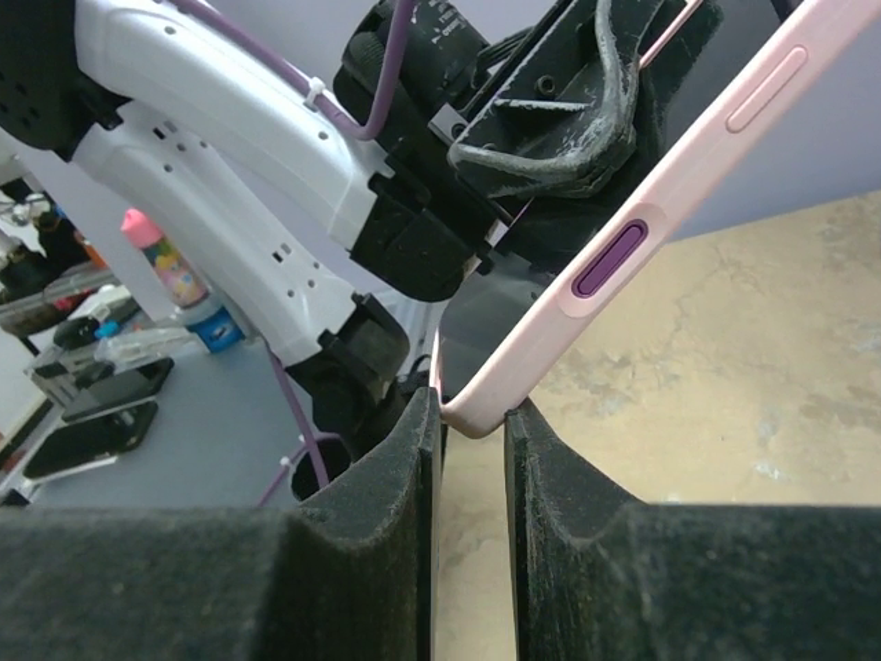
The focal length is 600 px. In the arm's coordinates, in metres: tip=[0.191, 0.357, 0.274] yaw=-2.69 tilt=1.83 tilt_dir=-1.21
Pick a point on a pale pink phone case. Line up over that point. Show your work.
Pale pink phone case: pixel (624, 241)
Spot straight below the gripper: (477, 401)
Offset right in the image ≈ 0.043 m
Offset up in the image ≈ -0.011 m, ignoring height (the point only appears above the landing spot because of the viewpoint)
Image right, in the arm's axes = (cos(yaw), sin(yaw)) = (cos(-2.69), sin(-2.69)) = (-0.900, -0.436)
Image up, in the arm's axes = (-sin(yaw), cos(yaw)) = (0.436, -0.900)
Move = offset right × image right + offset up × image up = 0.043 × (-0.900, -0.436) + (-0.011) × (0.436, -0.900) = (-0.043, -0.009) m
Target = tip + move = (0.191, 0.357) + (-0.043, -0.009) = (0.148, 0.348) m
Distance to move = √((-0.043)² + (-0.009)²) = 0.044 m
Lined up before moving (within 0.02 m)? 0.044 ≥ 0.02, so no
